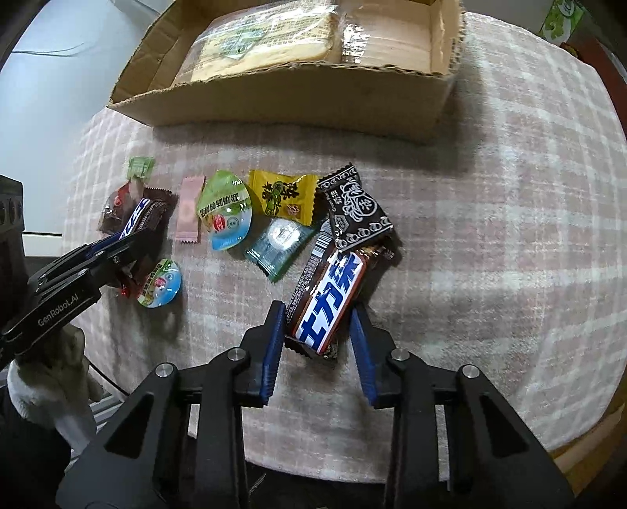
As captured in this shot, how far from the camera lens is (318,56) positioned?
99 mm

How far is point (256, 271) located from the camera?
0.457 feet

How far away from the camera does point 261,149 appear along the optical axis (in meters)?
0.145

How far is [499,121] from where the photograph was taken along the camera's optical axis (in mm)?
104

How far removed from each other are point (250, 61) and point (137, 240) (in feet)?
0.454

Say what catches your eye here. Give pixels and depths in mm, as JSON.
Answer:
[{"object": "green jelly cup", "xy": [225, 213], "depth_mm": 128}, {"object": "yellow candy", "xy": [284, 196], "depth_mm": 126}, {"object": "black patterned packet", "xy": [357, 208], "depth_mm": 113}]

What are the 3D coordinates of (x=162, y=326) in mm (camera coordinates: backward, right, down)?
(-160, -123, 64)

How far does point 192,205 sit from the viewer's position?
154 mm

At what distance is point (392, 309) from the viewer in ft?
0.388

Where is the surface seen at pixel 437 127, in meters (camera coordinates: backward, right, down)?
(-0.116, 0.073, -0.071)

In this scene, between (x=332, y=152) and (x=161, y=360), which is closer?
(x=332, y=152)

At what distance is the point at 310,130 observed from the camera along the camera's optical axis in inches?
5.40

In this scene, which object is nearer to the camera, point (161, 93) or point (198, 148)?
point (161, 93)

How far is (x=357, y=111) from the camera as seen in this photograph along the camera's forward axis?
4.13 inches

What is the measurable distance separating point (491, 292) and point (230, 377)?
0.130m

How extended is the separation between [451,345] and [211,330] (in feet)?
0.488

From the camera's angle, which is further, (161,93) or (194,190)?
(194,190)

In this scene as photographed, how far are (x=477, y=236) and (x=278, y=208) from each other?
0.364 ft
